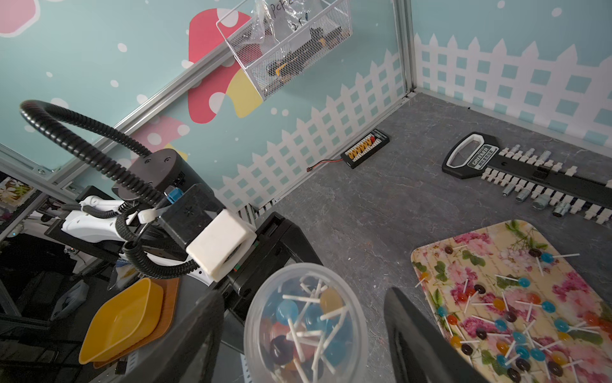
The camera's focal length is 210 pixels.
[request] Between the spot at (282, 142) and the floral tray at (427, 265), what's closest to the camera?
[reply] the floral tray at (427, 265)
[request] Between the spot at (360, 97) and the spot at (505, 179), what's closest to the camera?
[reply] the spot at (505, 179)
[request] Between the spot at (473, 48) and the spot at (152, 162), what's closest to the camera?
[reply] the spot at (152, 162)
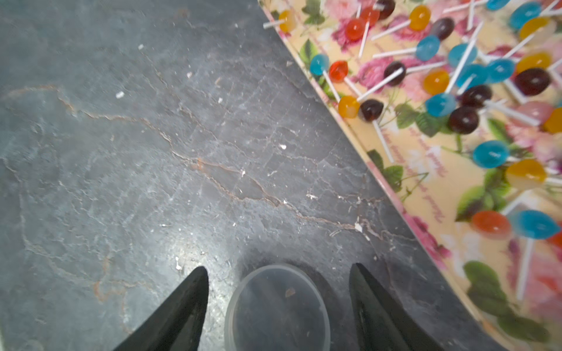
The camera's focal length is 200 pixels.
[request] Between the spot at (62, 58) and the spot at (144, 139), what's closest to the camera?
[reply] the spot at (144, 139)
[request] Between the spot at (84, 34) and the spot at (94, 147), what's closest to the camera?
[reply] the spot at (94, 147)
[request] Between the spot at (505, 328) and the spot at (359, 111), what's closest to the camera?
[reply] the spot at (505, 328)
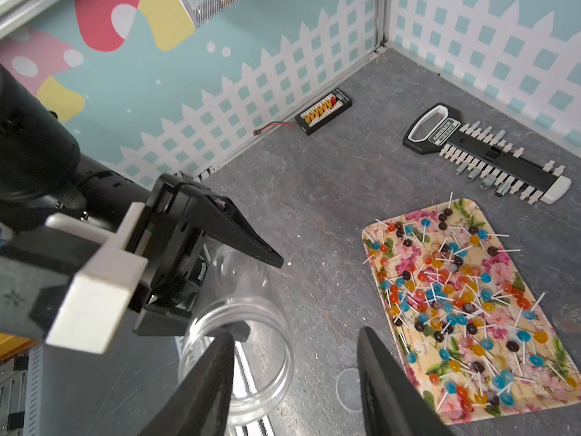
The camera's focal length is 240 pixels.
[request] Between the candies at (459, 302) and the floral tray at (368, 242), what's closest to the camera?
[reply] the candies
[request] Between the spot at (482, 189) and the spot at (522, 391), what's closest to the camera?
[reply] the spot at (522, 391)
[request] Between the spot at (377, 21) and the spot at (25, 398), what's closest to the camera?
[reply] the spot at (25, 398)
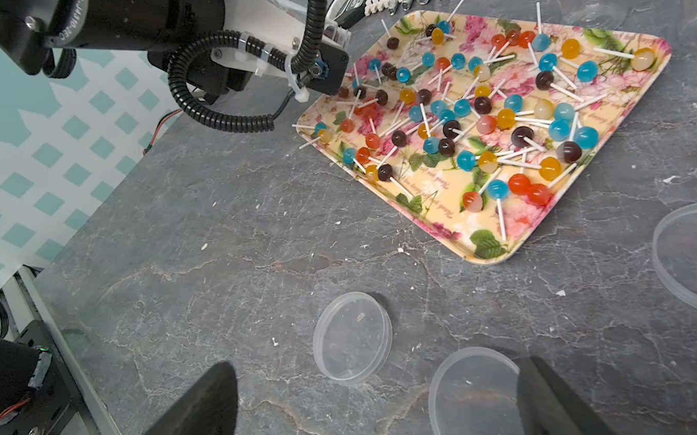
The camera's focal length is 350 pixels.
[request] Between the spot at (43, 280) and the floral tray at (488, 255), what's closest to the camera?
[reply] the floral tray at (488, 255)
[request] Between the spot at (301, 157) and the spot at (667, 383), what's closest to the camera?
[reply] the spot at (667, 383)
[request] Between the spot at (93, 22) and the spot at (434, 14), what's closest to the camera?
[reply] the spot at (93, 22)
